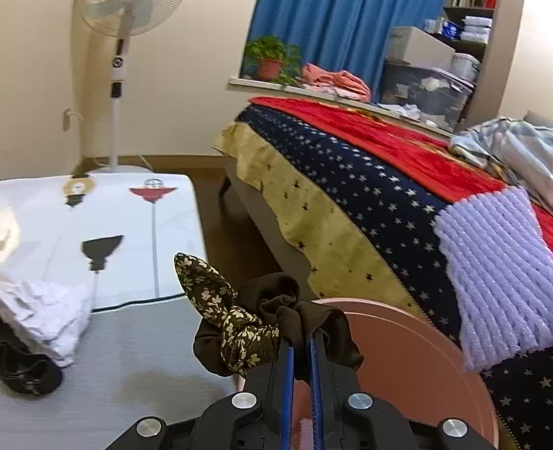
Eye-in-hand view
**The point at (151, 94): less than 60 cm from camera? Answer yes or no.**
No

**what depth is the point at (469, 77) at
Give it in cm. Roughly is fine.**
197 cm

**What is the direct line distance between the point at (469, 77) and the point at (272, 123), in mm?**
2198 mm

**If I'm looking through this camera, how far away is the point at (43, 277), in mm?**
259 mm

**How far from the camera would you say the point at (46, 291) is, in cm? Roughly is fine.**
22 cm

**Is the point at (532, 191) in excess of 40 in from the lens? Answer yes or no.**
No

